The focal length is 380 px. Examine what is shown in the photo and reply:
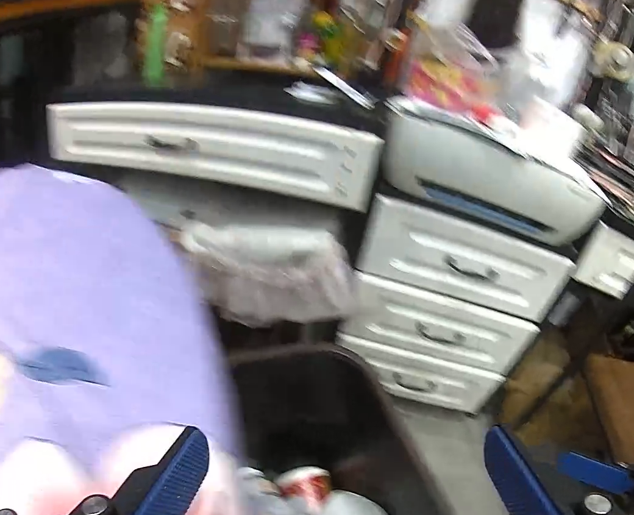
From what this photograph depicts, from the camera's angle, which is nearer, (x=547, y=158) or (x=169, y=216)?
(x=547, y=158)

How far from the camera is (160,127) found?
0.687 metres

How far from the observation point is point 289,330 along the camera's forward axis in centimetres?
100.8

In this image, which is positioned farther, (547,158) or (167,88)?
(167,88)

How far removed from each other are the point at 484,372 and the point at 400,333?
0.821 ft

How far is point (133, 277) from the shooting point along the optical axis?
23.9 centimetres

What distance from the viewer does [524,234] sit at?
0.653 m

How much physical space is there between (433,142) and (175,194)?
0.652m

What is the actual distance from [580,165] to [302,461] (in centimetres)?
87.8

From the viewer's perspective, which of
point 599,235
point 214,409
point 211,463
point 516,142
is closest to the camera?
point 211,463

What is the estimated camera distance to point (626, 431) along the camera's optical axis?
18.85 inches

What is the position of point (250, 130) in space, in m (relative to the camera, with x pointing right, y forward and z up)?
(-0.125, 0.664, 0.239)

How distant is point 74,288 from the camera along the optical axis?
220 millimetres

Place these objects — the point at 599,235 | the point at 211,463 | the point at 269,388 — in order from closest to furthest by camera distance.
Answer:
1. the point at 211,463
2. the point at 269,388
3. the point at 599,235

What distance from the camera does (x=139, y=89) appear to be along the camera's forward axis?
26.36 inches

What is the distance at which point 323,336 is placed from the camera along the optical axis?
890mm

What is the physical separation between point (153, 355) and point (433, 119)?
538 mm

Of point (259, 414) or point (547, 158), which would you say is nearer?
point (259, 414)

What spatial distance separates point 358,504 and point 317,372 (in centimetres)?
18.3

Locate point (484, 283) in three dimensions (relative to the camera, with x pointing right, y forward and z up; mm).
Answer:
(346, 720, -44)

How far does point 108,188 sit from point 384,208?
19.04 inches

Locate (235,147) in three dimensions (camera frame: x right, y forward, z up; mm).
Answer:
(-156, 682, 212)

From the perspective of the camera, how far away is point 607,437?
49.9cm
